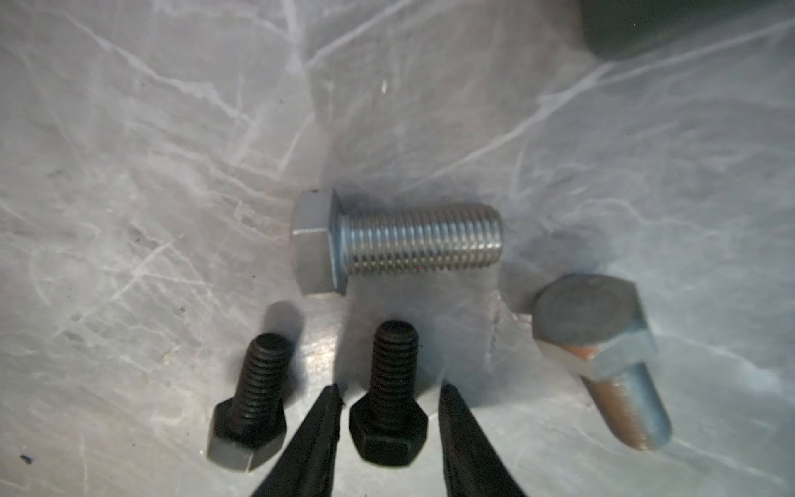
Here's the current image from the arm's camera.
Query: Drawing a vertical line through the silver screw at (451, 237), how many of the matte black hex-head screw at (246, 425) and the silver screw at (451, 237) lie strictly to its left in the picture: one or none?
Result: One
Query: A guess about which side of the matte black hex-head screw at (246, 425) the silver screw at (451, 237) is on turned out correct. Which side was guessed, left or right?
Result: Right
